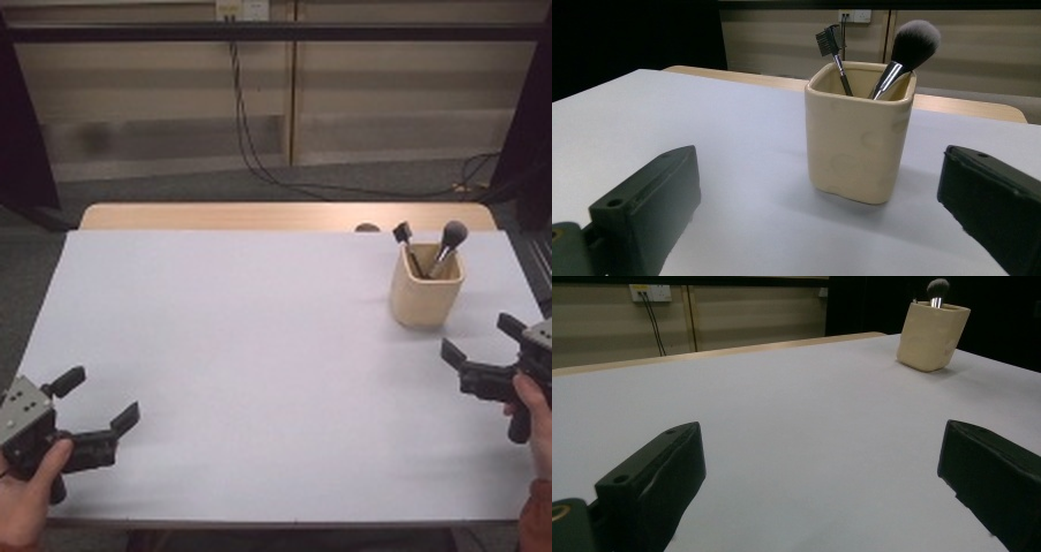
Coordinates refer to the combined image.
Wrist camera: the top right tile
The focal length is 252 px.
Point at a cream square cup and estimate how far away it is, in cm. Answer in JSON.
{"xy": [858, 135], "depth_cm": 18.9}
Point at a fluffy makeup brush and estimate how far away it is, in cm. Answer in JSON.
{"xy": [907, 54], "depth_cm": 20.1}
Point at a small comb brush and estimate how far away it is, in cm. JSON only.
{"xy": [833, 50], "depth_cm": 23.8}
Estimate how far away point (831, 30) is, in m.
0.236
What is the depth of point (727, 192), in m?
0.259
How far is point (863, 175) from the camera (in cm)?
20.9
